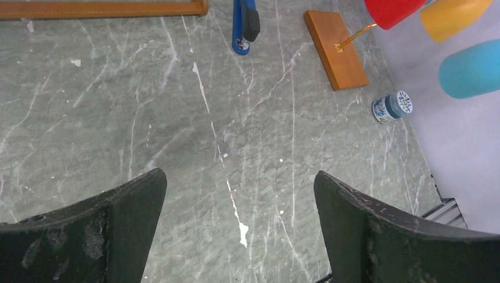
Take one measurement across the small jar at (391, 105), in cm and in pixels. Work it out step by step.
Real span ≈ 6.1 cm
Endpoints: (387, 95), (396, 118)
Span in pixels = √((396 - 387)² + (118 - 95)²) = 25 px
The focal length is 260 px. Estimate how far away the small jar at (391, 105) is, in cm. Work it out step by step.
Depth = focal length · real span / span in pixels = 260 · 6.1 / 25 = 63.4 cm
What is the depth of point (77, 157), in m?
0.333
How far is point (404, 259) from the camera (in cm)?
6.3
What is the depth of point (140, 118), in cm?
38.4
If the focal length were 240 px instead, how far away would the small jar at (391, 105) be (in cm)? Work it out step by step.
Depth = focal length · real span / span in pixels = 240 · 6.1 / 25 = 58.6 cm
